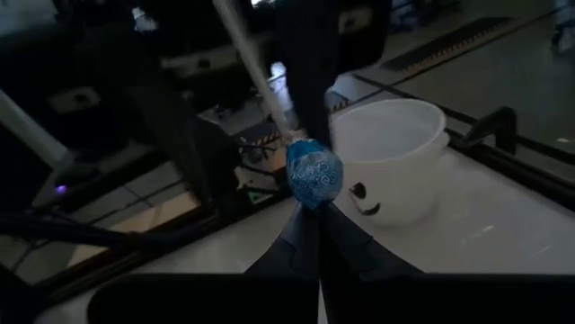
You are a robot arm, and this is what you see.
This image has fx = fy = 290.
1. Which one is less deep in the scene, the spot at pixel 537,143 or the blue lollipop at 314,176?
The blue lollipop at 314,176.
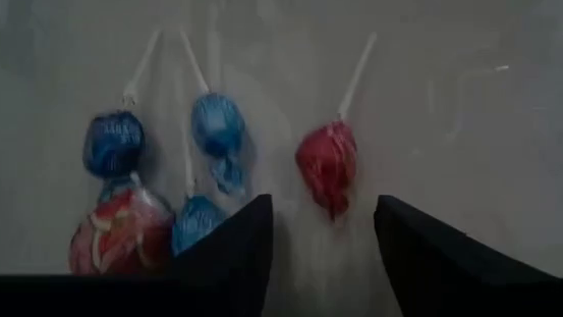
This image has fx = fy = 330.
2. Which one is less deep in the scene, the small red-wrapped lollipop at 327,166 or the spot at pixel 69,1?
The small red-wrapped lollipop at 327,166.
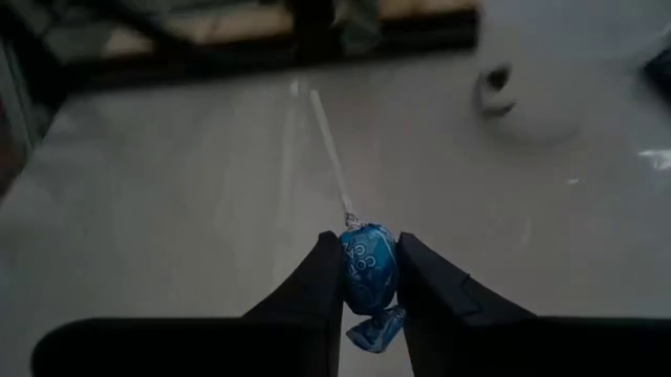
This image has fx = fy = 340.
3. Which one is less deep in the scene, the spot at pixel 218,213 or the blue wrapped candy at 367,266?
The blue wrapped candy at 367,266.
